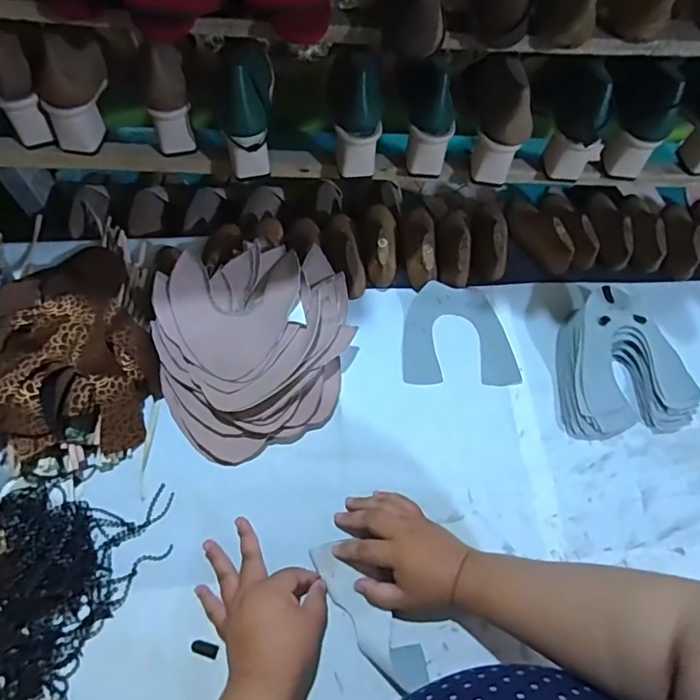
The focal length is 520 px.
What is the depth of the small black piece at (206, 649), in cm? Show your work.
Opposite edges: (191, 644), (217, 653)
Actual size ≈ 2.9 cm
Size in the image = √((217 - 191)² + (653 - 644)²) = 28 px
Depth = focal length · actual size / size in the image = 520 · 2.9 / 28 = 53.9 cm
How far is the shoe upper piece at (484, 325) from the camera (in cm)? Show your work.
Opposite edges: (402, 369), (519, 369)
Actual size ≈ 15.7 cm
Size in the image = 519 - 402 = 117 px
Depth = focal length · actual size / size in the image = 520 · 15.7 / 117 = 69.8 cm
